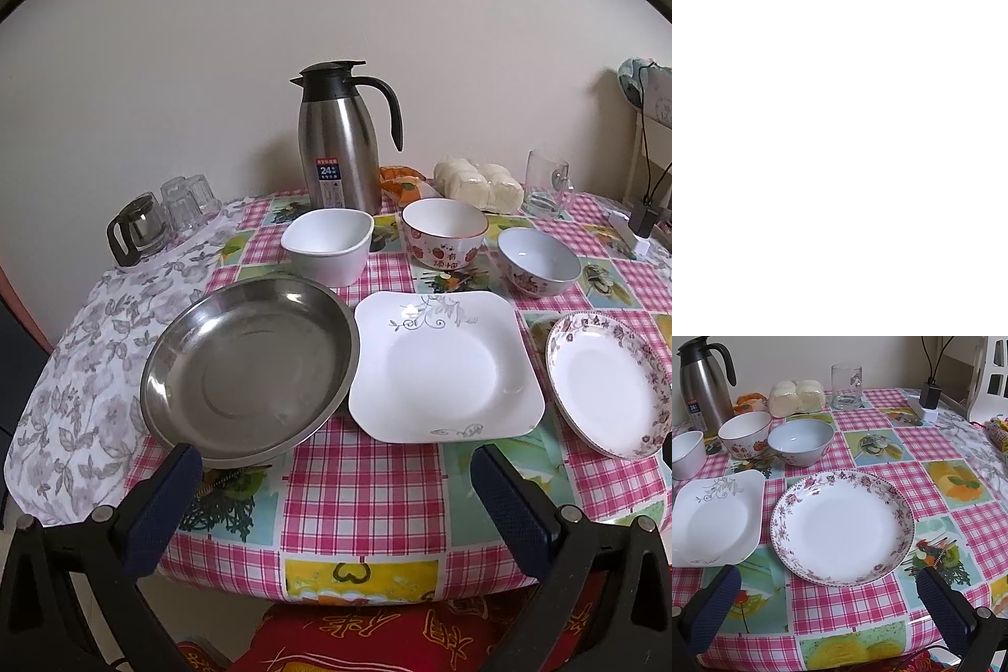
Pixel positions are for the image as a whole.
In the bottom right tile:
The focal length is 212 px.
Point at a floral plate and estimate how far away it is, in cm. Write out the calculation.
Location: (842, 529)
Edge pixels: (770, 528), (914, 528)
Apparent size = 914 - 770 = 144 px
Real size ≈ 17.9 cm
Depth = focal length · real size / apparent size = 212 · 17.9 / 144 = 26.4 cm
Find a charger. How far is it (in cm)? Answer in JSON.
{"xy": [930, 398], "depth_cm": 44.9}
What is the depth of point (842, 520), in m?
0.29
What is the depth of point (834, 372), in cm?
47.1
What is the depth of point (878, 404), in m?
0.56
